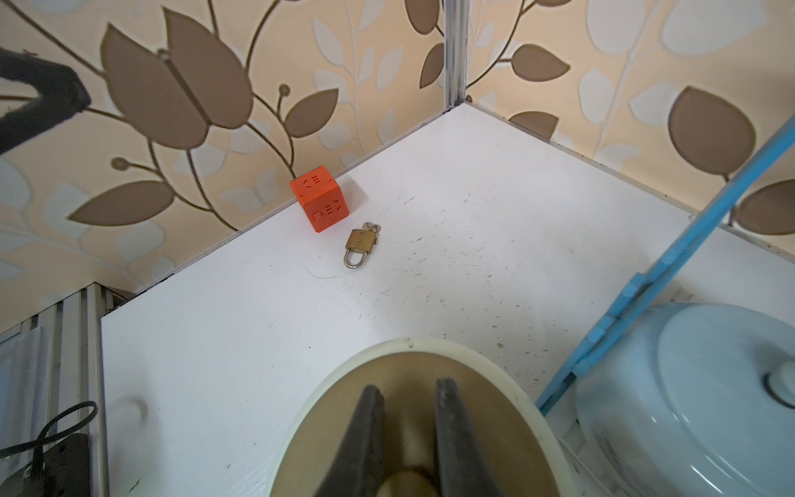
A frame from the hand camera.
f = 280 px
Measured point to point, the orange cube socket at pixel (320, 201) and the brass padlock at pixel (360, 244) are 8.4 centimeters apart.
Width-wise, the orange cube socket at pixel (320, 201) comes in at 6.1 centimeters.
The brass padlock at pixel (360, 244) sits 39.9 centimeters from the camera.
